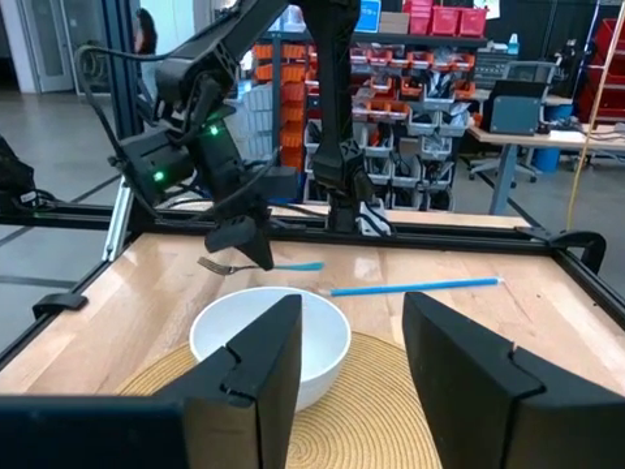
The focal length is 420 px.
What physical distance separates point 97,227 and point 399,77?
1.799 m

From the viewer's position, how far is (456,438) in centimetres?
7.5

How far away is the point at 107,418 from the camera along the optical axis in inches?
1.34

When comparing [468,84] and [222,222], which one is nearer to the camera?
[222,222]

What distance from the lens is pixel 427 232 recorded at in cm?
77.2

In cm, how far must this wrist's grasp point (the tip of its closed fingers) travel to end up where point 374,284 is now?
52.0

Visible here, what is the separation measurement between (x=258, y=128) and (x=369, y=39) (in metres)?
0.947

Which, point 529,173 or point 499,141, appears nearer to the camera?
point 499,141

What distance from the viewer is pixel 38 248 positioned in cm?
237.7

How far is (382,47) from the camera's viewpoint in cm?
209.4

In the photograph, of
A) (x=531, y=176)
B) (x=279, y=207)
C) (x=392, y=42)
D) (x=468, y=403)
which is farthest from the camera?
(x=531, y=176)

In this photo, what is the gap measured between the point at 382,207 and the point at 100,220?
0.516 metres

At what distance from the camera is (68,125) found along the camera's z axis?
16.124 feet

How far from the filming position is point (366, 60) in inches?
83.28

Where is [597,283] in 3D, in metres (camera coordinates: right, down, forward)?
(0.416, 0.071, 0.609)

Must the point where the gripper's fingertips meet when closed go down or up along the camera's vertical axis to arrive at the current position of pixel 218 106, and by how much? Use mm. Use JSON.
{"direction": "up", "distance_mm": 161}

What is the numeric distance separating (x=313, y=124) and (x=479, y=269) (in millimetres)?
1825

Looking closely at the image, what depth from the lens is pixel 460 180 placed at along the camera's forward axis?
372.0cm

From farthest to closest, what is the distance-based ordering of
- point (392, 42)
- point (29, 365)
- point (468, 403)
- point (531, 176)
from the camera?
point (531, 176) > point (392, 42) > point (29, 365) > point (468, 403)

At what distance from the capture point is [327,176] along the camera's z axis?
68.6cm

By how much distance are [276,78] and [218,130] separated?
218.0 centimetres

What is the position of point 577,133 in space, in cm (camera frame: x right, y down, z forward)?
(137.5, -52.5, 216.4)

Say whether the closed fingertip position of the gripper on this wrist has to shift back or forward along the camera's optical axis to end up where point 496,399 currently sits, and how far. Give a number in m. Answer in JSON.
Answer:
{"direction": "back", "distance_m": 0.047}

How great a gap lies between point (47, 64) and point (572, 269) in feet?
22.088

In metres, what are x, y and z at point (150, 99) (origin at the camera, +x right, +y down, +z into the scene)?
(-0.257, -0.214, 0.662)

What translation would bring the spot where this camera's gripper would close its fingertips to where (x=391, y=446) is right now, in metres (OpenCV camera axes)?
(0.059, 0.167, 0.257)

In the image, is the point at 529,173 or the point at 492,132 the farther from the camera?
the point at 529,173
